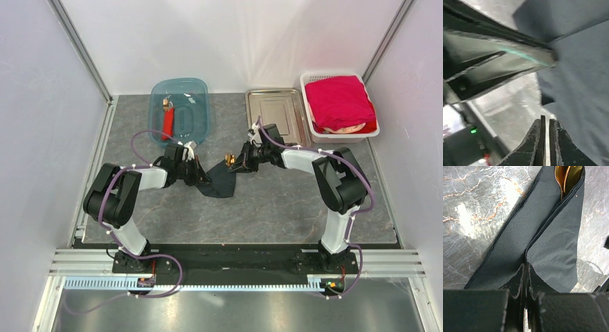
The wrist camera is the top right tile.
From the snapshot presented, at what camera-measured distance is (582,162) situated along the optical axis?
0.092 m

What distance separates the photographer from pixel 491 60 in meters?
0.230

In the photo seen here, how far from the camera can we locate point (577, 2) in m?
0.194

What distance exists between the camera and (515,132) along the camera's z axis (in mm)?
406

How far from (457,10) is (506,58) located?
0.047m

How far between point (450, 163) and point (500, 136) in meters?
0.102

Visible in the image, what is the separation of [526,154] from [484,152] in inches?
17.91

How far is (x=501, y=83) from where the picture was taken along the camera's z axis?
9.43 inches

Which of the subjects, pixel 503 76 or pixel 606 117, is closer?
pixel 606 117

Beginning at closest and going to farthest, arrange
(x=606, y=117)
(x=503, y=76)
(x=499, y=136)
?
(x=606, y=117)
(x=503, y=76)
(x=499, y=136)

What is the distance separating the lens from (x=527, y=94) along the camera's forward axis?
1.065ft

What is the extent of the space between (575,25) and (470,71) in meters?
0.086

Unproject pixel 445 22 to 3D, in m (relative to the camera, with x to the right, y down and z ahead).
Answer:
(-0.051, -0.039, 0.204)

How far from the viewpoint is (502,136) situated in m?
0.471

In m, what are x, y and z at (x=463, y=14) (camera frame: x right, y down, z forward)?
(-0.042, -0.047, 0.218)

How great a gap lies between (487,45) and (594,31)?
0.250 ft

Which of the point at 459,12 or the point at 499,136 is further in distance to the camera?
the point at 499,136

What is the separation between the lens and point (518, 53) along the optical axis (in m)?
0.220

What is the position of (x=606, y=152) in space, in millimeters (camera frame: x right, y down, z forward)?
(57, 49, 216)

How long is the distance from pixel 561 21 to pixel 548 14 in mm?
16

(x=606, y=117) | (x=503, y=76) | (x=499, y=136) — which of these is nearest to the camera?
(x=606, y=117)

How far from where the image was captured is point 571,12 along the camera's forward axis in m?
0.202
